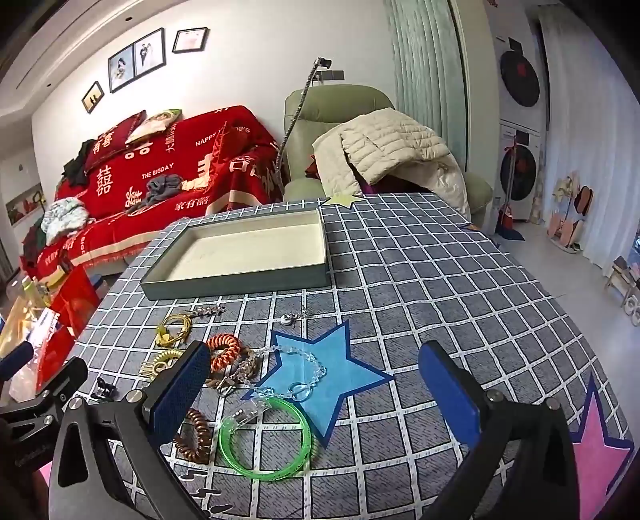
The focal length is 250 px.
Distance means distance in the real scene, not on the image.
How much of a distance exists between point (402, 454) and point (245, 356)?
176 millimetres

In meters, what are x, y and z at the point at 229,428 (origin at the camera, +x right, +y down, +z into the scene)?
(-0.068, 0.127, 0.164)

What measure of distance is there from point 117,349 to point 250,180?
3.057 feet

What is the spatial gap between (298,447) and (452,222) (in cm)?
49.3

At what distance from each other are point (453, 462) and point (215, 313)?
307 mm

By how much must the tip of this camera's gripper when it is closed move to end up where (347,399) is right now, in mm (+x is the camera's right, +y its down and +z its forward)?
(29, 72, 63)

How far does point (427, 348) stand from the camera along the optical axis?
90 millimetres

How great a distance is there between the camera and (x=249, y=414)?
0.18 metres

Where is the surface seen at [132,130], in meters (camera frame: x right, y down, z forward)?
(-1.477, -1.167, 1.347)

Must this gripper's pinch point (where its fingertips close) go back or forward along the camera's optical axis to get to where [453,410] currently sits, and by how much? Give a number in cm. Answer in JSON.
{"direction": "back", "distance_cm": 6.6}

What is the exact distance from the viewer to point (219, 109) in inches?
55.99

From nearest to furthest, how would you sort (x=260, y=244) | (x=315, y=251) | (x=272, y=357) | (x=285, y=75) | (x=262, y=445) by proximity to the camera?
(x=262, y=445), (x=272, y=357), (x=315, y=251), (x=260, y=244), (x=285, y=75)

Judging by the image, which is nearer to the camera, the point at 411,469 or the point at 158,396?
the point at 158,396

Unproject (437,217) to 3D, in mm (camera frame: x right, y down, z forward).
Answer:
(270, -121, 478)

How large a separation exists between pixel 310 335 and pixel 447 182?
2.753ft

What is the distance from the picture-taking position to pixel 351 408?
18.4cm

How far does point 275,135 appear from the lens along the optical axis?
5.463 ft

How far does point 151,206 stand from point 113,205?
2.606ft

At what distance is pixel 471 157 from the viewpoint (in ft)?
3.60

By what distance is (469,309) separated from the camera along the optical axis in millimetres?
255

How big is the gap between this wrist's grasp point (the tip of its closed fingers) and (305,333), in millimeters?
135

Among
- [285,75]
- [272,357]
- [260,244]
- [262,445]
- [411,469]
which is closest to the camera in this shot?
[411,469]

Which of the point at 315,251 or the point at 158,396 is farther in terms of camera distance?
the point at 315,251

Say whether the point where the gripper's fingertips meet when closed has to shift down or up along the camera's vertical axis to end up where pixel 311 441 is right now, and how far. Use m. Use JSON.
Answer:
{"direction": "down", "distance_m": 0.092}

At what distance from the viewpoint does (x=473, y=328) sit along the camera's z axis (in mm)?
231

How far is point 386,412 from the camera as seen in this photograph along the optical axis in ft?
0.58

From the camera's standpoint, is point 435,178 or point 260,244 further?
point 435,178
